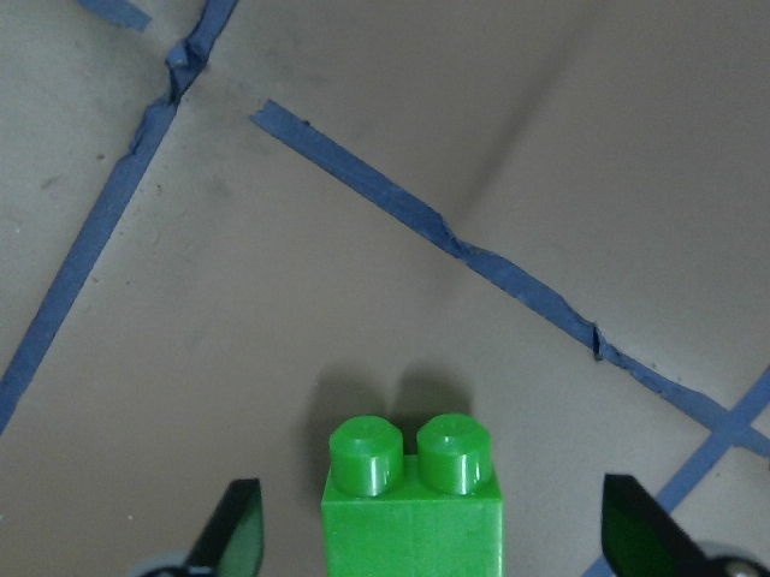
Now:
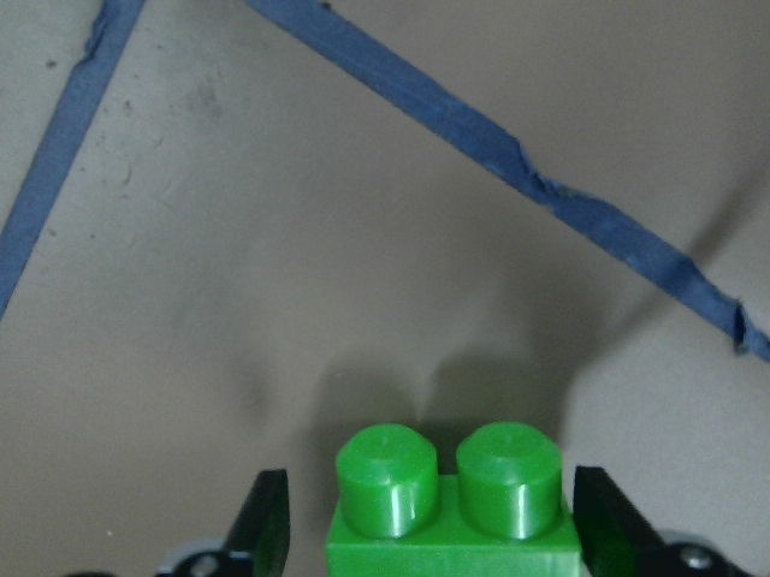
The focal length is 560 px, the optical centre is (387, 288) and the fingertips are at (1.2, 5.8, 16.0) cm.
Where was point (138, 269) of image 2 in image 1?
[163, 307]
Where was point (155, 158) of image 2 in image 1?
[179, 225]
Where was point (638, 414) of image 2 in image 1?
[532, 405]
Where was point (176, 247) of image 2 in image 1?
[193, 290]
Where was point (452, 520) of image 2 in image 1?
[413, 483]
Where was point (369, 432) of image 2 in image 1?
[353, 420]
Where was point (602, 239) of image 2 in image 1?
[500, 282]
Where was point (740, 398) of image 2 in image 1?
[601, 392]
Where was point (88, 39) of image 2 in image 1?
[131, 141]
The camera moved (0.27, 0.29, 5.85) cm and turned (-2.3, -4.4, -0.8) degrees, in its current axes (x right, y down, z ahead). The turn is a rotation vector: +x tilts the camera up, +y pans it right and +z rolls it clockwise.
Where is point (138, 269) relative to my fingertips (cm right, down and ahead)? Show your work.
Match in image 1: (163, 307)
Lens distortion: small
With the camera's turn undone = (163, 307) rotated by (2.3, 4.4, 0.8) degrees = (212, 282)
Disparity in x = 212 - 138 = 74 px
Pixels from centre = 212 - 387 = -175 px
Depth = (focal length * move right - pixels from centre * move ahead) / disparity = (560 * 0.27 - (-175) * 5.85) / 74 = (151.2 - (-1023.75)) / 74 = 1174.95 / 74 = 15.9 cm
Right of the camera = (x - centre x) * depth / focal length = (138 - 387) * 15.9 / 560 = -7.1 cm
Down from the camera = (y - centre y) * depth / focal length = (269 - 288) * 15.9 / 560 = -0.5 cm
From the fingertips = (right, down, depth) - fingertips = (-7.1, -0.5, 15.9) - (1.2, 5.8, 16.0) = (-8.3, -6.3, -0.1) cm
If I closed now, would that point be between the fingertips? no
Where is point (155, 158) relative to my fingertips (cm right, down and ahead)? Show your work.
Match in image 1: (179, 225)
Lens distortion: small
With the camera's turn undone = (179, 225) rotated by (2.3, 4.4, 0.8) degrees = (227, 201)
Disparity in x = 227 - 155 = 72 px
Pixels from centre = 227 - 387 = -160 px
Depth = (focal length * move right - pixels from centre * move ahead) / disparity = (560 * 0.27 - (-160) * 5.85) / 72 = (151.2 - (-936)) / 72 = 1087.2 / 72 = 15.1 cm
Right of the camera = (x - centre x) * depth / focal length = (155 - 387) * 15.1 / 560 = -6.3 cm
Down from the camera = (y - centre y) * depth / focal length = (158 - 288) * 15.1 / 560 = -3.5 cm
From the fingertips = (right, down, depth) - fingertips = (-6.3, -3.5, 15.1) - (1.2, 5.8, 16.0) = (-7.5, -9.3, -0.9) cm
If I closed now, would that point be between the fingertips? no
